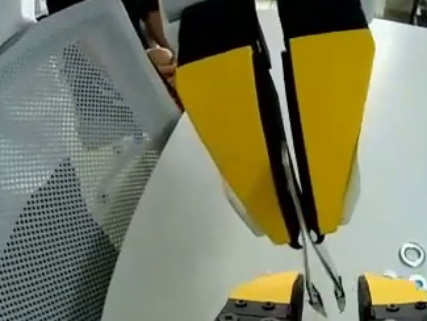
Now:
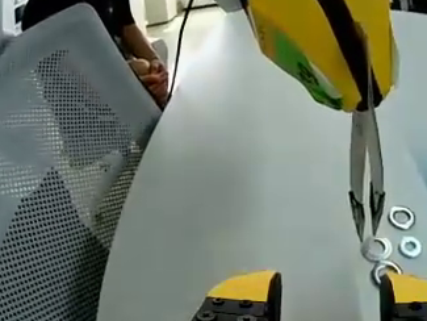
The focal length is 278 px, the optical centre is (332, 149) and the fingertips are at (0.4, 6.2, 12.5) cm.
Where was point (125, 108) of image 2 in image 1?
[142, 103]
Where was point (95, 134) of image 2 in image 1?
[109, 126]
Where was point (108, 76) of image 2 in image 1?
[126, 68]
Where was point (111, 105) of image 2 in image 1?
[126, 98]
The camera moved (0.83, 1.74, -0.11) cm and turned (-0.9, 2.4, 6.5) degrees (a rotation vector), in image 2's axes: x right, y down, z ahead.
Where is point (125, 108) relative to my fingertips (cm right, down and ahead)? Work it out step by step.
In image 1: (142, 103)
Lens distortion: too large to triangulate
Depth by eye ≈ 21.7 cm
Right of the camera ≈ -20.5 cm
Down from the camera ≈ -4.0 cm
From the fingertips = (right, down, depth) - fingertips = (-20.5, -4.0, 21.7) - (0.4, 6.2, 12.5) = (-20.9, -10.2, 9.2) cm
Between the fingers? no
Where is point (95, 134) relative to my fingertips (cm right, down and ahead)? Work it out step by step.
In image 1: (109, 126)
Lens distortion: too large to triangulate
Depth by eye ≈ 17.7 cm
Right of the camera ≈ -20.8 cm
Down from the camera ≈ -1.3 cm
From the fingertips = (right, down, depth) - fingertips = (-20.8, -1.3, 17.7) - (0.4, 6.2, 12.5) = (-21.2, -7.5, 5.2) cm
Between the fingers? no
